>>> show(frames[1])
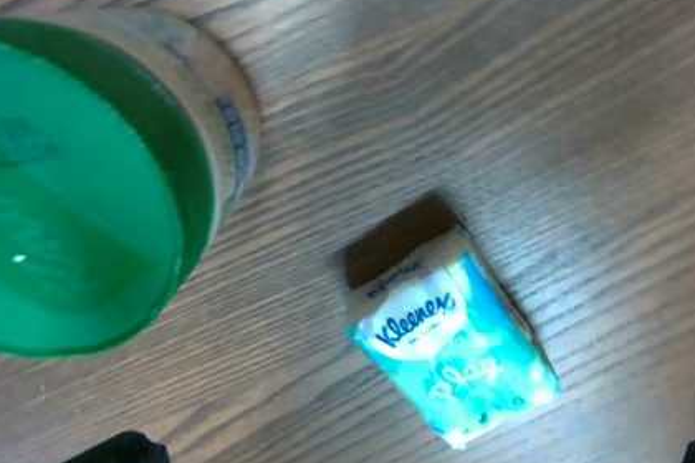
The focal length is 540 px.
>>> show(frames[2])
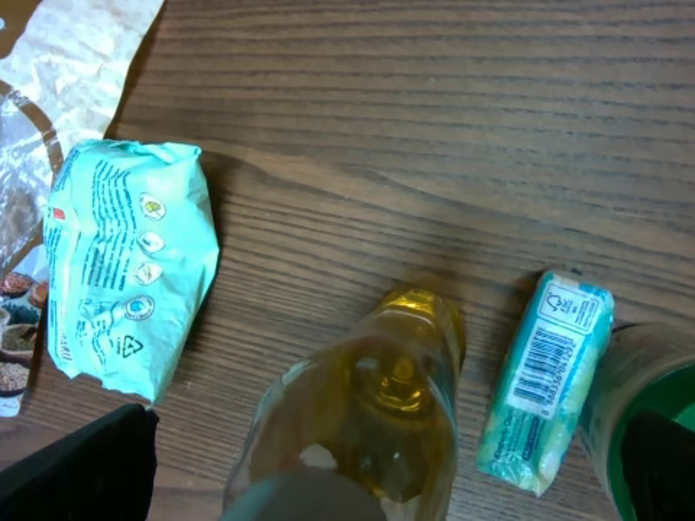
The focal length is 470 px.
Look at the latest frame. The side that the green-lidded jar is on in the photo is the right.
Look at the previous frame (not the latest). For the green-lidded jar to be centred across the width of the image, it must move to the right.
